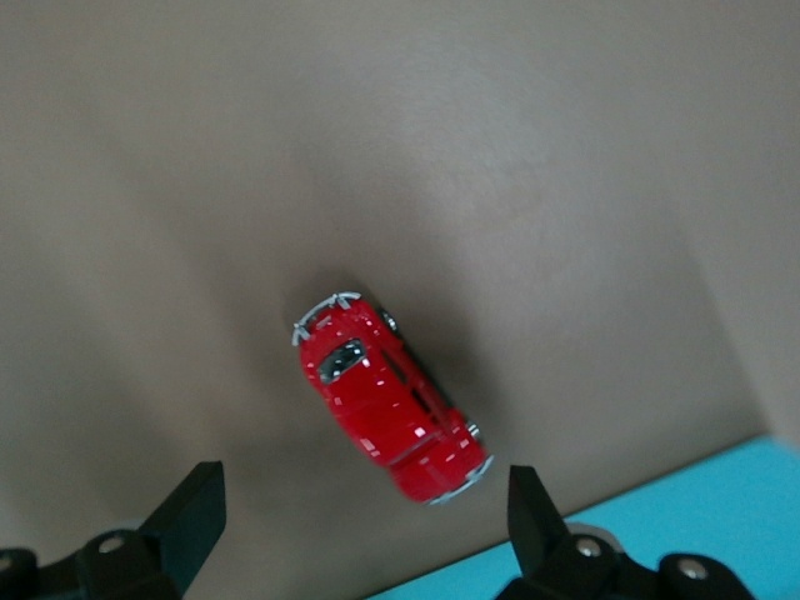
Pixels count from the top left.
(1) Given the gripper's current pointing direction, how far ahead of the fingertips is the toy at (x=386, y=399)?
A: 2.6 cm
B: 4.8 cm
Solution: B
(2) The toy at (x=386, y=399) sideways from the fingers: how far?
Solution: right 0.4 cm
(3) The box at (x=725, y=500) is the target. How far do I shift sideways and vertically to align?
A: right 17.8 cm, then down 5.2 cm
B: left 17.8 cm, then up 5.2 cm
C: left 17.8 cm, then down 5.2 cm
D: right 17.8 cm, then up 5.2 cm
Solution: A
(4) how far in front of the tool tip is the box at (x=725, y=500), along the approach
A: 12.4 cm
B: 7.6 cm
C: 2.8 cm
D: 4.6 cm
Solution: B
